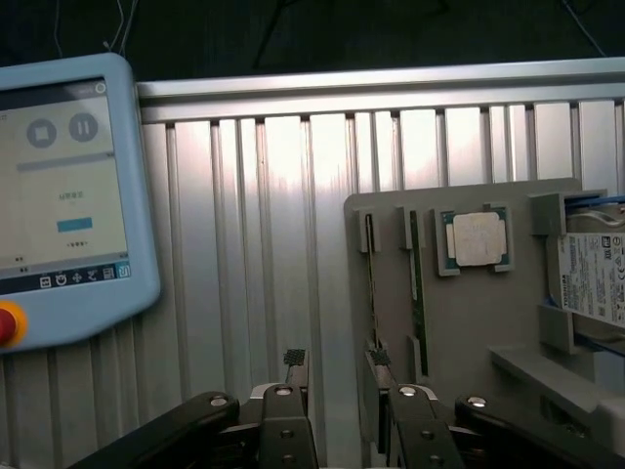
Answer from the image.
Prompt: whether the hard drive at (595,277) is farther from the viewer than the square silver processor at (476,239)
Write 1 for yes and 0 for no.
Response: 0

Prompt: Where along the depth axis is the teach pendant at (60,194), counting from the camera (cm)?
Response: Approx. 31.1 cm.

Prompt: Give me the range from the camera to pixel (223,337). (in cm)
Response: Approx. 34.1 cm.

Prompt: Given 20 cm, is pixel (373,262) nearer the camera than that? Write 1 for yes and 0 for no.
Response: 0

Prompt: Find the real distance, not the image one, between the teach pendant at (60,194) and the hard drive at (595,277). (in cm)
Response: Approx. 41.4 cm.

